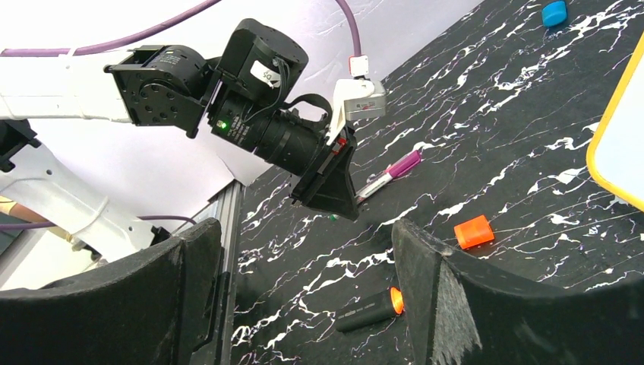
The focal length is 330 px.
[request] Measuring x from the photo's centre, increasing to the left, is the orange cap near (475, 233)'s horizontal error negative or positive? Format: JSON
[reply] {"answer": "negative"}
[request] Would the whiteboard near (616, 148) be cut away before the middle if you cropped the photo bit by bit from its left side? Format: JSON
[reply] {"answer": "no"}
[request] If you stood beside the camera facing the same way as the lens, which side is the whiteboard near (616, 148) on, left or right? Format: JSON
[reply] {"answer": "right"}
